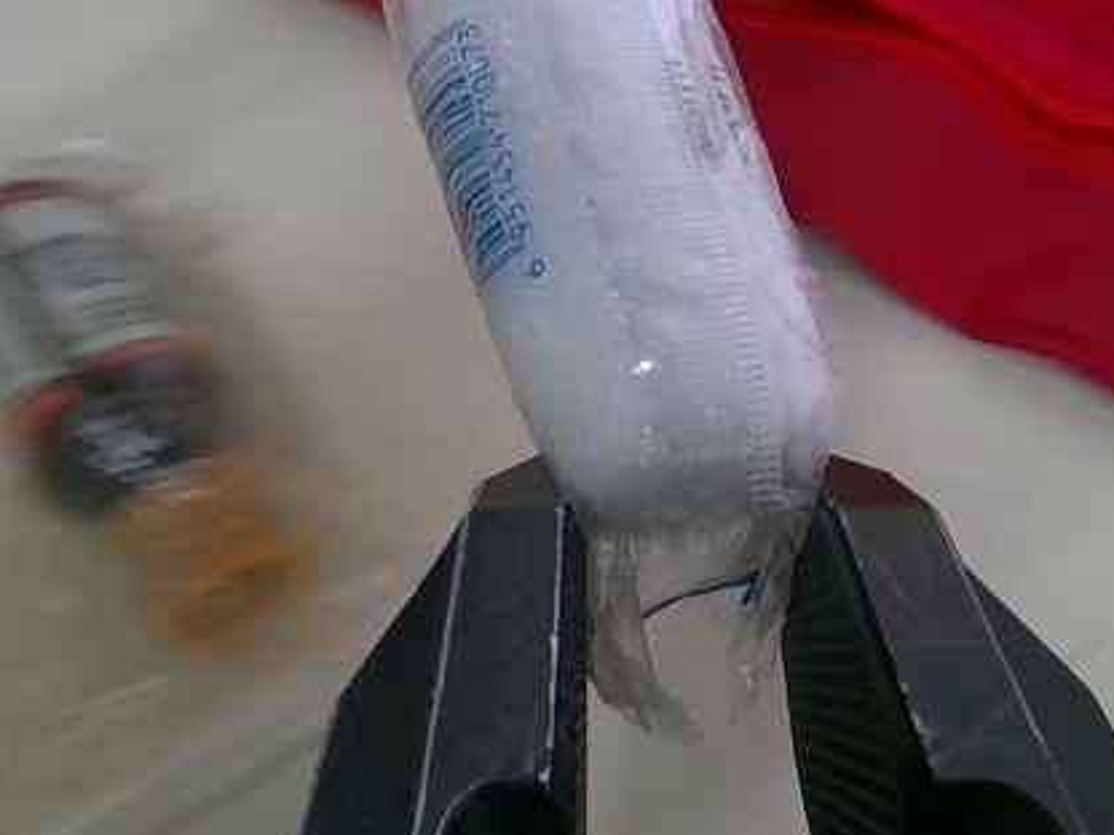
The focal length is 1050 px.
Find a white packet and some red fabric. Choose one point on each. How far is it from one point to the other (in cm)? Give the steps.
White packet: pixel (635, 258), depth: about 8.1 cm
Red fabric: pixel (1075, 49), depth: about 16.8 cm
Offset across the image: about 9.2 cm
Depth offset = 16.8 - 8.1 = 8.7 cm
Distance = sqrt(offset across the image^2 + depth offset^2) = sqrt(9.2^2 + 8.7^2) = 12.7 cm
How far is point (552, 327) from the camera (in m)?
0.081
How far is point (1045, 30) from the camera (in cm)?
16.9
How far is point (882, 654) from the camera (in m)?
0.064
